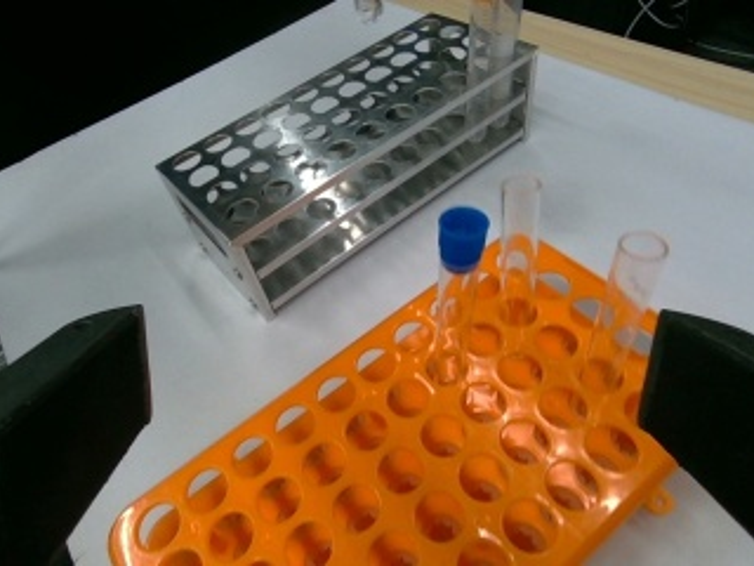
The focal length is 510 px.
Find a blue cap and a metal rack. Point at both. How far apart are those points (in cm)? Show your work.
Blue cap: at (465, 222), depth ≈ 16.9 cm
Metal rack: at (290, 187), depth ≈ 29.1 cm
Difference across the image ≈ 7.7 cm
Depth difference = 29.1 - 16.9 = 12.2 cm
Total distance = √(difference across the image² + depth difference²) = √(7.7² + 12.2²) = 14.4 cm
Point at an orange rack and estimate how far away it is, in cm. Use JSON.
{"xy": [387, 468], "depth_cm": 20.6}
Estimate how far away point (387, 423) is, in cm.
21.6
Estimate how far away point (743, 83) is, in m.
0.420
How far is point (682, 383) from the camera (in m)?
0.081
